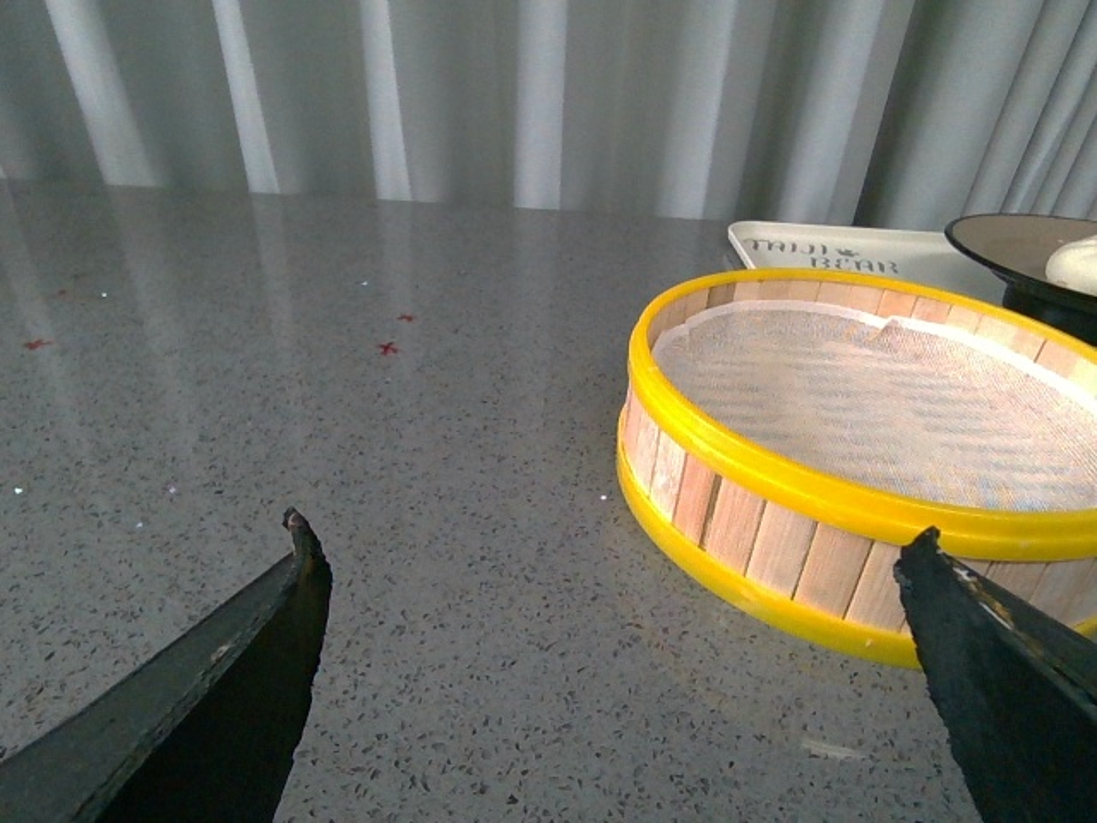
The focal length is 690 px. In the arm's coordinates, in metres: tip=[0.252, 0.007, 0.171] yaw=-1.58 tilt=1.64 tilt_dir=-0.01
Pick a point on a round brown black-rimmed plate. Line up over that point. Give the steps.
Round brown black-rimmed plate: at (1031, 292)
Where the gripper would land: below the picture
Offset right in the picture ≈ 0.282 m
Offset up in the picture ≈ 0.317 m
Picture right, in the arm's axes = (cos(yaw), sin(yaw)) = (cos(-1.58), sin(-1.58)) = (-0.009, -1.000)
Picture up, in the arm's axes = (-sin(yaw), cos(yaw)) = (1.000, -0.009)
Move = offset right × picture right + offset up × picture up = 0.282 × (-0.009, -1.000) + 0.317 × (1.000, -0.009) = (0.314, -0.285) m
New position = tip + move = (0.252, 0.007) + (0.314, -0.285) = (0.566, -0.278) m
Length of the move = √(0.314² + (-0.285)²) = 0.424 m
Lined up already (within 0.02 m)? 0.424 ≥ 0.02, so no
